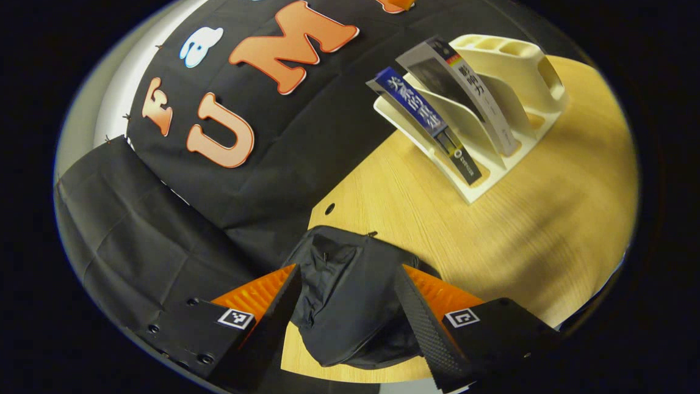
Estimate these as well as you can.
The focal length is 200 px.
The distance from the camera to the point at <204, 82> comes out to 0.452 m.
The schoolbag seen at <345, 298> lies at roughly 0.312 m from the camera.
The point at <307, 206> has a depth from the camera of 0.896 m.
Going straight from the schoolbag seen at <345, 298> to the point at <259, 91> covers 0.706 m.
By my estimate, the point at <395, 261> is 0.295 m from the camera.
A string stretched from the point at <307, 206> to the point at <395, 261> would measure 0.663 m.
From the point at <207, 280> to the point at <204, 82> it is 0.945 m.
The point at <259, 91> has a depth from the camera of 0.515 m.
